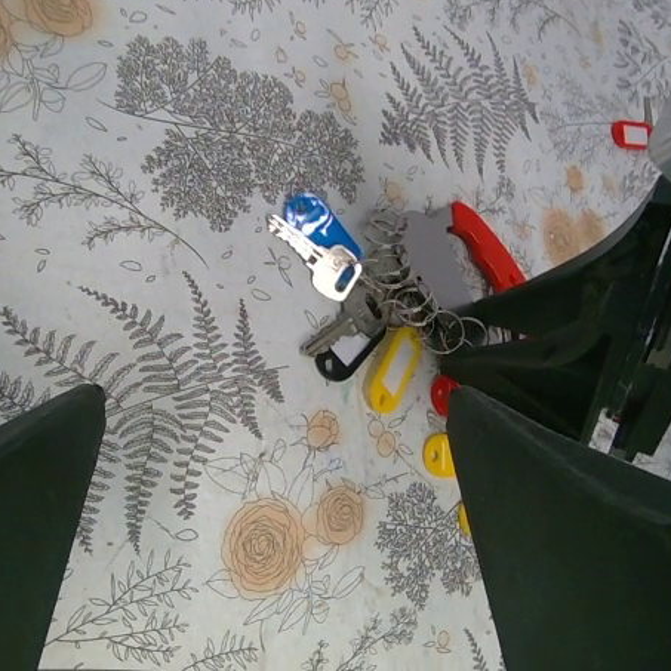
Along the gripper's pointing direction, how far is the fingertip plane from the red tag at pixel [628, 134] (cm)? No need to be exact. Say it as you would aloud.
Thirty-three centimetres
Forward gap along the gripper's pointing direction between gripper tips and the keys at pixel [317, 254] (cm)? No need to be exact. Say it as you would aloud.
Twelve centimetres
If the gripper were to line up with the red tag at pixel [628, 134], would it shift left or right?
Right
Need the left-right offset of the keys at pixel [317, 254] wrt the fingertips. (Unit: cm) No need to be exact. Say it as you would aloud.
Right two centimetres
